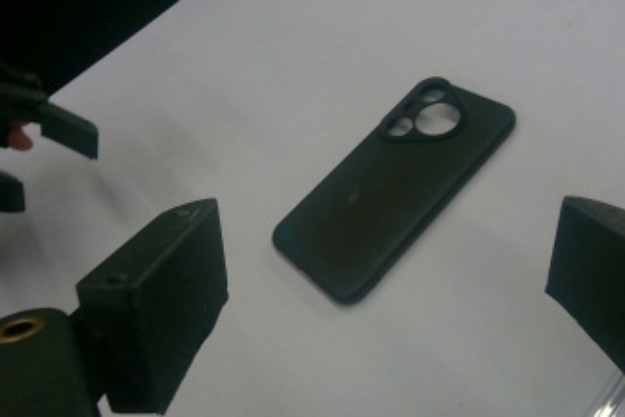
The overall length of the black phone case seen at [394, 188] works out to 16.0 cm.
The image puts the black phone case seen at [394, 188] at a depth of 25.4 cm.
